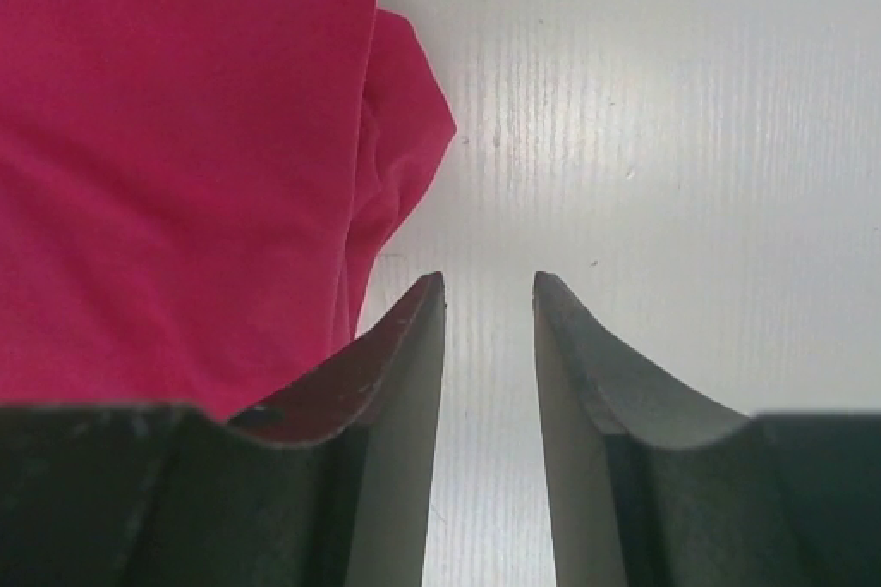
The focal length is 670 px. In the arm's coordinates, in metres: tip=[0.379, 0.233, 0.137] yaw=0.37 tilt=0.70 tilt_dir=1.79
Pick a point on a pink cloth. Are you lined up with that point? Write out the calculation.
Pink cloth: pixel (194, 129)
Where the gripper would land if it went straight down: (452, 199)
Offset right in the image: about -0.079 m
Offset up in the image: about 0.033 m
Image right, in the arm's axes = (cos(yaw), sin(yaw)) = (cos(0.37), sin(0.37)) = (0.932, 0.362)
Image up, in the arm's axes = (-sin(yaw), cos(yaw)) = (-0.362, 0.932)
Move = offset right * image right + offset up * image up = -0.079 * (0.932, 0.362) + 0.033 * (-0.362, 0.932) = (-0.086, 0.002) m
Target = tip + move = (0.379, 0.233) + (-0.086, 0.002) = (0.293, 0.235) m
Distance to move = sqrt((-0.086)^2 + 0.002^2) = 0.086 m
Lined up (within 0.02 m)? 0.086 >= 0.02, so no
